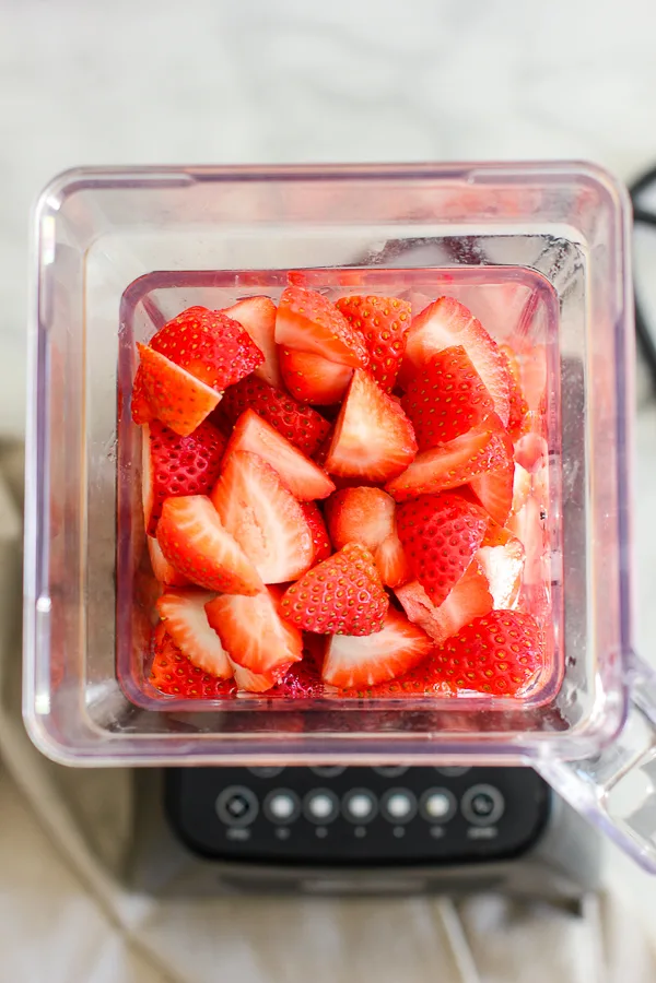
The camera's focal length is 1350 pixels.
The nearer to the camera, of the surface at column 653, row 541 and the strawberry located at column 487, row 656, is the strawberry located at column 487, row 656.
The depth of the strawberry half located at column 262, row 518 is thirty-eight centimetres.
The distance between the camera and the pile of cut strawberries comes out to thirty-nine centimetres.
